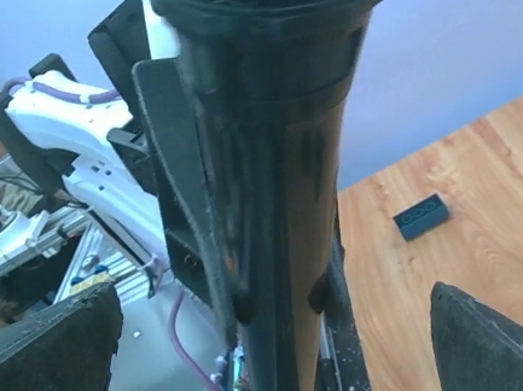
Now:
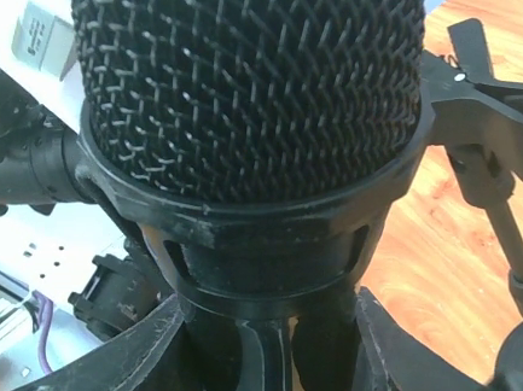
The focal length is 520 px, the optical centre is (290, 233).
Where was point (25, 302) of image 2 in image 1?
[146, 267]
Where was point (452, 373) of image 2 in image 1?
on the gripper
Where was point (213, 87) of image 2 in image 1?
moved
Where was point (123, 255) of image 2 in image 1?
hidden
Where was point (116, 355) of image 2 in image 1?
on the gripper
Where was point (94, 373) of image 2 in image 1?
on the gripper
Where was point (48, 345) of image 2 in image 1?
[161, 313]
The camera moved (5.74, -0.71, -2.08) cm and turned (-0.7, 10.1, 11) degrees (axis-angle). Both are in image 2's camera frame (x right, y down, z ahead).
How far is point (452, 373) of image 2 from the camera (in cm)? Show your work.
In image 1: it moves with the camera, so can't triangulate
Estimated depth ≈ 8.2 cm
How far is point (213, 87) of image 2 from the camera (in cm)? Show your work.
In image 1: it moved, so can't triangulate
Estimated depth ≈ 7.7 cm
